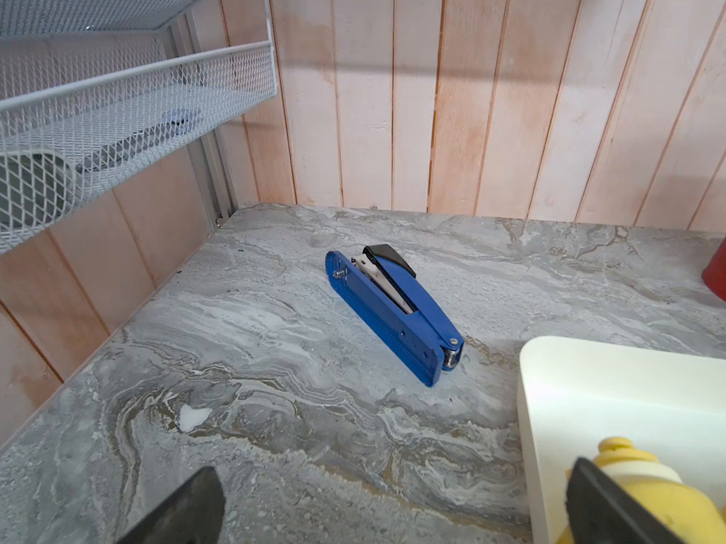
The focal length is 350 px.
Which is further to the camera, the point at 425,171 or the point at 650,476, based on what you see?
the point at 425,171

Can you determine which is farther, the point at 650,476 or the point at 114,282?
the point at 114,282

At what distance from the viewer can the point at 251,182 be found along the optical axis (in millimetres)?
516

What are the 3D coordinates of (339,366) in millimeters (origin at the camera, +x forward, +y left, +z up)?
(267, 16, -67)

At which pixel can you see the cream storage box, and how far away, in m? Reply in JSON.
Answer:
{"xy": [663, 390], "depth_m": 0.215}

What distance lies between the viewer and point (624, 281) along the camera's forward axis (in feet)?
1.07

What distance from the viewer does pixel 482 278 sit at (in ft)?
1.12

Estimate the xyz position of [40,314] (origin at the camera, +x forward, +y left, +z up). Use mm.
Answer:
(299, 249, -31)

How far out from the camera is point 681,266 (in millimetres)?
344

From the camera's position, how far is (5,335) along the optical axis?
0.28 m

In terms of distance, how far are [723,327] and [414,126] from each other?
0.36m

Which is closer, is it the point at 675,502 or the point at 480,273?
the point at 675,502

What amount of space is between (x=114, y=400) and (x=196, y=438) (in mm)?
73

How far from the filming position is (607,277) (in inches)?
13.16

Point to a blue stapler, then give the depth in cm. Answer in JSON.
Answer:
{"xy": [393, 314], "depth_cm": 26.2}

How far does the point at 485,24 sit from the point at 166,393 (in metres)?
0.44

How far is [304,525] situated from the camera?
7.40 inches

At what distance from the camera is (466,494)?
0.19 metres

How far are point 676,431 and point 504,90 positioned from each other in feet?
1.15
